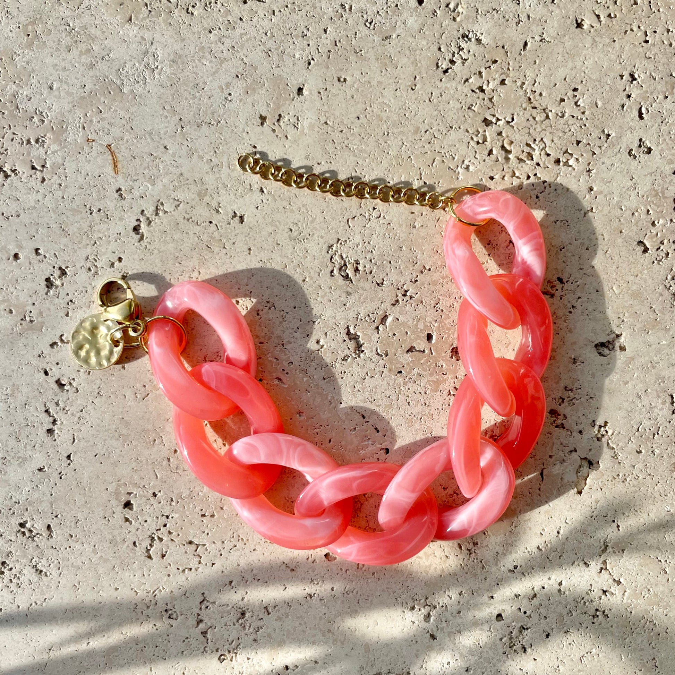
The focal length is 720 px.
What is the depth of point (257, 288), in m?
0.20
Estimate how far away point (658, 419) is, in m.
0.19
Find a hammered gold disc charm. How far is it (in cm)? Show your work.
Pixel: (96, 342)
Opposite edges: (94, 314), (97, 370)
Apparent size = √((97 - 94)² + (370 - 314)²) = 56 px
Real size ≈ 1.5 cm
Distance = focal length × real size / apparent size = 720 × 1.5 / 56 = 19.3 cm
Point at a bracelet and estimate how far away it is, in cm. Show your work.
Pixel: (301, 455)
Opposite edges: (85, 364), (540, 375)
Apparent size = √((540 - 85)² + (375 - 364)²) = 455 px
Real size ≈ 11.5 cm
Distance = focal length × real size / apparent size = 720 × 11.5 / 455 = 18.2 cm
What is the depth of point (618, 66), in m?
0.19
